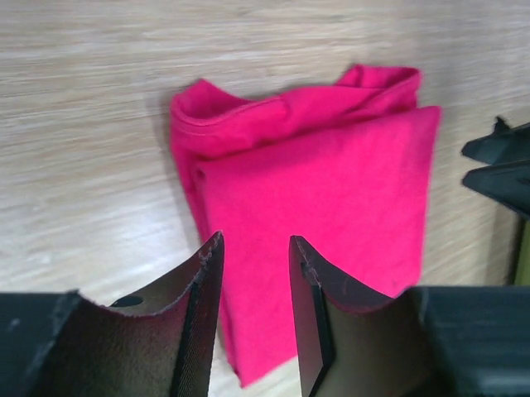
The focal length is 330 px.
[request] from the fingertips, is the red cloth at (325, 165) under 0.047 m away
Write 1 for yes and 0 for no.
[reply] 0
